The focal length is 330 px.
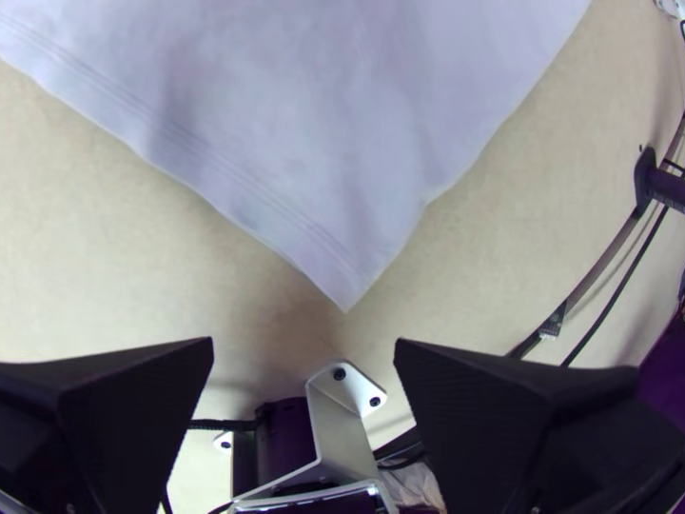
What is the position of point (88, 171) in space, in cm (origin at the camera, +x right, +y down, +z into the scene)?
(-10.9, -3.8, 10.8)

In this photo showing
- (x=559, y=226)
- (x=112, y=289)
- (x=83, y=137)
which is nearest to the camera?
(x=83, y=137)

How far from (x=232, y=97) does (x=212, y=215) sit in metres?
0.051

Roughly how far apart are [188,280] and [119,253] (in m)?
0.037

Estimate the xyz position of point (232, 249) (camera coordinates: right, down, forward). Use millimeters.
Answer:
(-49, -3, 141)

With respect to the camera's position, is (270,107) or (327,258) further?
(327,258)

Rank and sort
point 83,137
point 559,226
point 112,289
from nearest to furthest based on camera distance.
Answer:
point 83,137 < point 112,289 < point 559,226

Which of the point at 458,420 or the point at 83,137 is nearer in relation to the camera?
the point at 458,420

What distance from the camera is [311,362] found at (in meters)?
0.179

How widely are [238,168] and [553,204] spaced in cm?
18.2

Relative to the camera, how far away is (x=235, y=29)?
10.2 cm

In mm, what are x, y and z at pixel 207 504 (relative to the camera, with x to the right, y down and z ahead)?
(-125, 247, 237)

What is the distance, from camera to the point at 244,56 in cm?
10.8

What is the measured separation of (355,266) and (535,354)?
0.192 m

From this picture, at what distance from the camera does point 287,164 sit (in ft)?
0.430

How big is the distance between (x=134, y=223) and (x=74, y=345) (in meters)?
0.093

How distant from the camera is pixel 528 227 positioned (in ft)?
0.579

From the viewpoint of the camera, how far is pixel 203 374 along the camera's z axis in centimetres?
9.6

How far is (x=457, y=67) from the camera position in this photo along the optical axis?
0.421ft

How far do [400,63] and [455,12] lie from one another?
1.71 inches

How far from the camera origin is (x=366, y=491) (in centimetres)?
12.7

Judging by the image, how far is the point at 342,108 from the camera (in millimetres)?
127

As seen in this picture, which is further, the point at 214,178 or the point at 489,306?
the point at 489,306
